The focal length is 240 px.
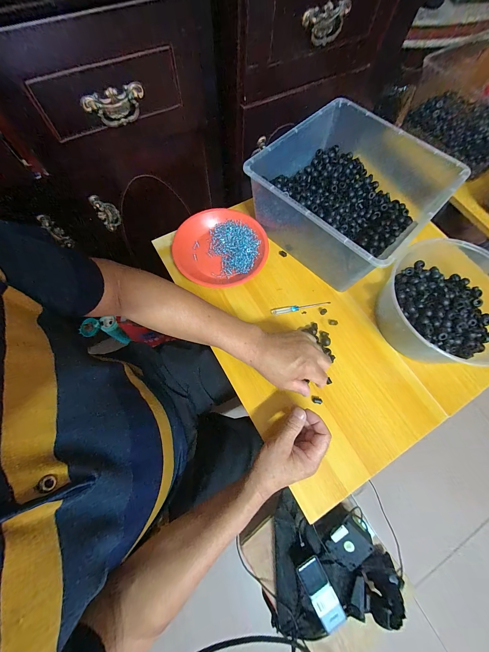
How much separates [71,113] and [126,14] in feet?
0.466

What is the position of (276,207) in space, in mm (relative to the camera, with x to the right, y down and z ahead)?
(62, -229, 473)

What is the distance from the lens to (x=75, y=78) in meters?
0.330

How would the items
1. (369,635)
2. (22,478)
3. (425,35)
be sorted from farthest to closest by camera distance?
1. (425,35)
2. (369,635)
3. (22,478)

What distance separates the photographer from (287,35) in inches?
15.54

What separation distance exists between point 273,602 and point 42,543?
639mm

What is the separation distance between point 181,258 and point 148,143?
21.2 centimetres

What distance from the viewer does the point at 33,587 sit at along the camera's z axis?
0.168 m

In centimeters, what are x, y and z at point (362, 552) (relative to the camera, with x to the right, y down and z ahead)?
(26.0, 49.9, 53.8)

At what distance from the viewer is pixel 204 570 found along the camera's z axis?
0.309 m

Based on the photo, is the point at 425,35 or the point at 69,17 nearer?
the point at 69,17

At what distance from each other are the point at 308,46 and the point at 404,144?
25.6cm

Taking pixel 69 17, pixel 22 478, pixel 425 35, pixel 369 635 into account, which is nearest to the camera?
pixel 22 478

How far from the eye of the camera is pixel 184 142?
0.486m

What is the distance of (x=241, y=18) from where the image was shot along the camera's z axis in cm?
35.5

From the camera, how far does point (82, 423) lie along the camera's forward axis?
24.0 cm

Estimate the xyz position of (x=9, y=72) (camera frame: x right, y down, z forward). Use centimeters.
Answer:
(-28.9, -31.3, 30.1)

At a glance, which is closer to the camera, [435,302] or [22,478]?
[22,478]

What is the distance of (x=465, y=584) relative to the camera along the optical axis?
1059 millimetres

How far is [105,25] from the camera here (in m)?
0.311

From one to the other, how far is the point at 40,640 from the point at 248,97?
2.330ft

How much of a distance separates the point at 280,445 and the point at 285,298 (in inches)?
11.05

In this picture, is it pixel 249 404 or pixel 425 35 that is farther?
pixel 425 35
